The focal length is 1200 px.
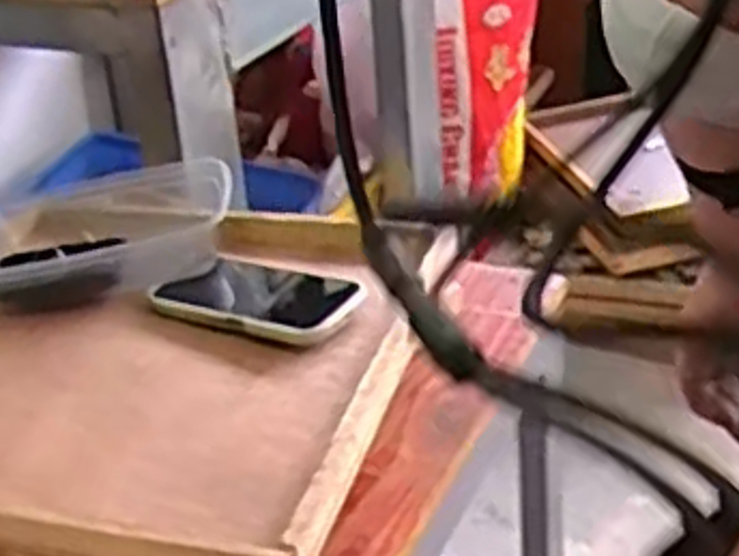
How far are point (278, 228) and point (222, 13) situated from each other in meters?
0.224

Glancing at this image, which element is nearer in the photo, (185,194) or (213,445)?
(213,445)

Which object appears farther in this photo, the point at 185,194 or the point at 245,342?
the point at 185,194

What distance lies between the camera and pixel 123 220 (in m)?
1.054

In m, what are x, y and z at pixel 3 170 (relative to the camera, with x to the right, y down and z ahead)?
(-0.482, -0.141, 1.557)

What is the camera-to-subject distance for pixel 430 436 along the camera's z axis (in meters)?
0.829

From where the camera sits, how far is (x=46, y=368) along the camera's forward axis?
2.829 feet

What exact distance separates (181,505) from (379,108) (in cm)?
92.1

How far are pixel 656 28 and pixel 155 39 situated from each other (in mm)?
709

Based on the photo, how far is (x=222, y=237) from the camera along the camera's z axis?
996mm

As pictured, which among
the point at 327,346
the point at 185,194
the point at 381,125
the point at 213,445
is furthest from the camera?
the point at 381,125

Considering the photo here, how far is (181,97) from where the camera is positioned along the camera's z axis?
3.655 feet

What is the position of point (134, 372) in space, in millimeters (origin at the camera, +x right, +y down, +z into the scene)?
(-172, 69, 877)

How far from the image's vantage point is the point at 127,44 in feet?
3.655

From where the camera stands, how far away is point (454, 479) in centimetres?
79.6

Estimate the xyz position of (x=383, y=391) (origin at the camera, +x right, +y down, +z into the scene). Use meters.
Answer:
(0.009, 0.076, 0.803)

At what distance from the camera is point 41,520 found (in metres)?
0.711

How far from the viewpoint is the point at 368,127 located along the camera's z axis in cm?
159.2

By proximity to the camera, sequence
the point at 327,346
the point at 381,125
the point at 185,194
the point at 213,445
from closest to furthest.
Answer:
the point at 213,445, the point at 327,346, the point at 185,194, the point at 381,125

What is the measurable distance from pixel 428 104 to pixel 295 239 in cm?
62.0

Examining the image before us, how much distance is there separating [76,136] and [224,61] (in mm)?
533

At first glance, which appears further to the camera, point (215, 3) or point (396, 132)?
point (396, 132)

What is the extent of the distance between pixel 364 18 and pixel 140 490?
830mm
